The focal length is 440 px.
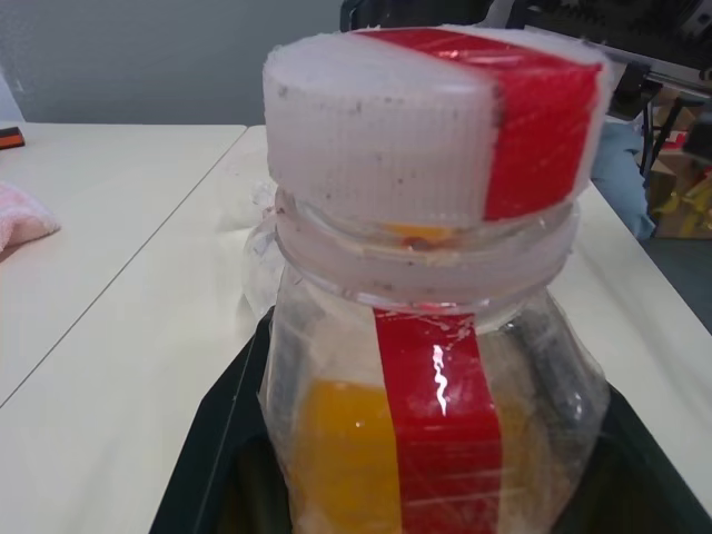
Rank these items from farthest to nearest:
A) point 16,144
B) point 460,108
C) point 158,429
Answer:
point 16,144, point 158,429, point 460,108

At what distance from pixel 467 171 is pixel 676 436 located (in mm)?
220

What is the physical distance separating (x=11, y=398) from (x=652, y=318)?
15.07 inches

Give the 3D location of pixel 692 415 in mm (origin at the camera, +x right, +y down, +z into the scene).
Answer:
(172, 74, 222)

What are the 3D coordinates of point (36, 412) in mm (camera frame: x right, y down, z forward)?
(-169, 74, 228)

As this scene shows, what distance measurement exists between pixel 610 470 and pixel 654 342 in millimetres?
244

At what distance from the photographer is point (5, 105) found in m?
0.703

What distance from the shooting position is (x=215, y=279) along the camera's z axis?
0.317 meters

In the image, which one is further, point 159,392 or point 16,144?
point 16,144

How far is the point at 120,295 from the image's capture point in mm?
308

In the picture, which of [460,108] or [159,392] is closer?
[460,108]

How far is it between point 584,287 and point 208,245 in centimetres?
28.7

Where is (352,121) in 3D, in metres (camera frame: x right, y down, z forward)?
(-0.001, -0.024, 0.070)

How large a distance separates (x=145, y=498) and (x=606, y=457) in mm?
193

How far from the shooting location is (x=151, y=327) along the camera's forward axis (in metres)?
0.280

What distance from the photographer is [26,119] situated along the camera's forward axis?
0.733 m

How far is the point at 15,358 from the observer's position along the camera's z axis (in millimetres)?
261

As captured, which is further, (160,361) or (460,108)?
(160,361)

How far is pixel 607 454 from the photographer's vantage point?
0.064 m

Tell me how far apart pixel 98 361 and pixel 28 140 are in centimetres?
53.1

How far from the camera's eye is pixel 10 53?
0.675 meters

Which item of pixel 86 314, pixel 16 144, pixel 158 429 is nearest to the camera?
pixel 158 429

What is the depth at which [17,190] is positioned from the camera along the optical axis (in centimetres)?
44.7
